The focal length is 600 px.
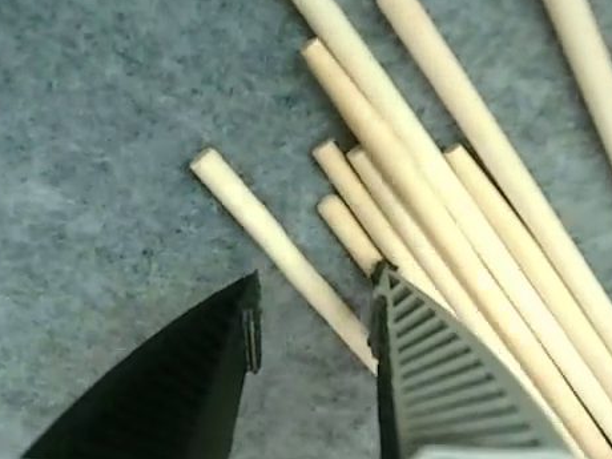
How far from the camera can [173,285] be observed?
118 mm

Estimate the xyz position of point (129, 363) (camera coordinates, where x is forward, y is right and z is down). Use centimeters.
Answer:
(9.9, -2.9, 2.2)

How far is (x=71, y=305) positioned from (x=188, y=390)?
41 mm

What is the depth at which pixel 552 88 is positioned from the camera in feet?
0.321

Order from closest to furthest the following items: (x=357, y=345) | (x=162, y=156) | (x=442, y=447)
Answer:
(x=442, y=447)
(x=162, y=156)
(x=357, y=345)

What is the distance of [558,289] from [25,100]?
0.103 meters

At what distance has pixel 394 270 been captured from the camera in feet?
0.382

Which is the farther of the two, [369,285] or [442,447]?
[369,285]

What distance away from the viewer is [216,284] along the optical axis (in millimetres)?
118

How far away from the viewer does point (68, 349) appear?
0.128m

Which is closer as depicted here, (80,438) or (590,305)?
(80,438)

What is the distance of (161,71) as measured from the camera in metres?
0.096

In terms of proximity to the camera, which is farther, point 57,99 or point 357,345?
point 357,345

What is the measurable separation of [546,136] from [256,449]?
9.4 cm

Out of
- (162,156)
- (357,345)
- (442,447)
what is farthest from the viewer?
(357,345)

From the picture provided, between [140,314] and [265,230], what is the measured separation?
0.034 metres

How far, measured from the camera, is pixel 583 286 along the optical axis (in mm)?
117

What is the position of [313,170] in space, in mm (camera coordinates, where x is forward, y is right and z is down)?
(105, 1, -10)

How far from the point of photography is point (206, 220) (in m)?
0.110

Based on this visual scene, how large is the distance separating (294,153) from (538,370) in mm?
70

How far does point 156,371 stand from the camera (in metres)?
0.097

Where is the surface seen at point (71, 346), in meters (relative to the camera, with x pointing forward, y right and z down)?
(0.127, -0.050, 0.025)
